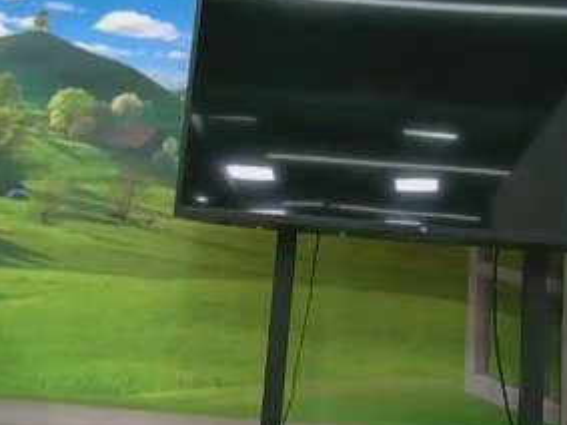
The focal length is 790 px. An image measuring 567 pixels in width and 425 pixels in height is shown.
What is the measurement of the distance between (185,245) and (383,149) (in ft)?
1.633

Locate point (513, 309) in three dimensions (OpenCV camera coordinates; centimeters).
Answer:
(50.8, 21.6, 171.0)

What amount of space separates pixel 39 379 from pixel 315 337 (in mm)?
601

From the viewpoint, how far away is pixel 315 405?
1651 millimetres

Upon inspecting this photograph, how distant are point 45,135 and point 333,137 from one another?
27.10 inches

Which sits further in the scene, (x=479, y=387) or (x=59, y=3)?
(x=59, y=3)

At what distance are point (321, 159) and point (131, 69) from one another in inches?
22.70

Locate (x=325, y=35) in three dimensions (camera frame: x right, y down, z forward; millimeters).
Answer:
(84, -349, 1607)

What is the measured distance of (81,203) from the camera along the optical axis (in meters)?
1.768

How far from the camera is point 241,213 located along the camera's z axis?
151.6cm

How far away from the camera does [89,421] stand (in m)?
1.636

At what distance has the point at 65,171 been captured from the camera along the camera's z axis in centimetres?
178.8

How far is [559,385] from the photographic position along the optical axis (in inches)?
65.28

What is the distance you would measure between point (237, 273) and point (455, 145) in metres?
0.543

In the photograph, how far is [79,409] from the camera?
5.389ft

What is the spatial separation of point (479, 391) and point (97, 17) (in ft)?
4.019

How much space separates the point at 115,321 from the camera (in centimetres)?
169.6

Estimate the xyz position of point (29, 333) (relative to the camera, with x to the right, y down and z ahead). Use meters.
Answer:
(-0.551, 0.265, 1.686)

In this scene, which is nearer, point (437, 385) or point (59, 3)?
point (437, 385)

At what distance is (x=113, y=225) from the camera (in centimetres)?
175.5
